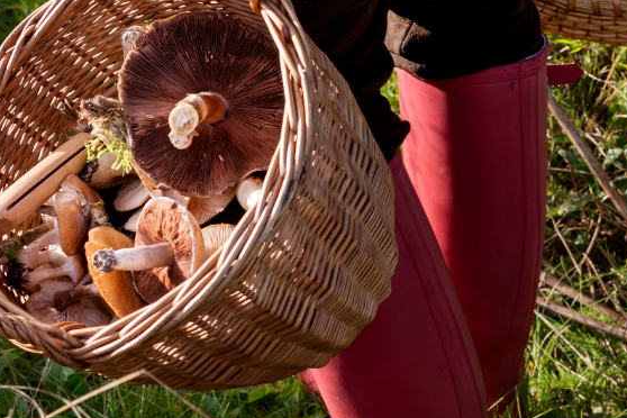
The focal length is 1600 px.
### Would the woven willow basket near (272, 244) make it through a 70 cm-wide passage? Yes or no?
Yes

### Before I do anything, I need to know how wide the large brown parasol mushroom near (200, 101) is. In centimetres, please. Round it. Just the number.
13

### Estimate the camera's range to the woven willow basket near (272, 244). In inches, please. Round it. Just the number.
39

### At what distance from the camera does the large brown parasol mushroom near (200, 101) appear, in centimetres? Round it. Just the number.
113

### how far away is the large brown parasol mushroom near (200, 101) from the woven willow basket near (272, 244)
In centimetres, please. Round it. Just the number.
17

